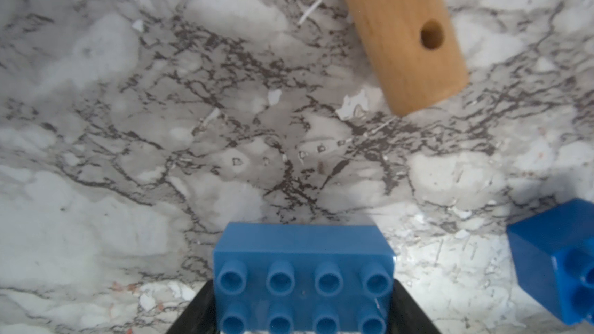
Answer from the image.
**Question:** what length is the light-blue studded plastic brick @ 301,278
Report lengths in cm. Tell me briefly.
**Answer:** 5.9cm.

